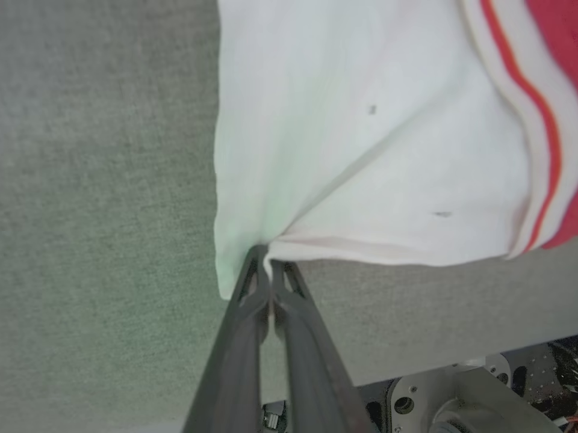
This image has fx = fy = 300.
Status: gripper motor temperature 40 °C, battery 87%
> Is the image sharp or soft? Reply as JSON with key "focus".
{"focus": "soft"}
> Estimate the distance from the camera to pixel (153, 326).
12.0 cm
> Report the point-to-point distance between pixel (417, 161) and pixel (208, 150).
7.2 cm
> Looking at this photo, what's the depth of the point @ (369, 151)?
10.1 cm
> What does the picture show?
A dark gripper pinches a piece of white fabric with red areas on a plain greyish surface, with some metal hardware visible at the lower right.
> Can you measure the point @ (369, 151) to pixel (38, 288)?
13.7 cm
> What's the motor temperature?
40 °C
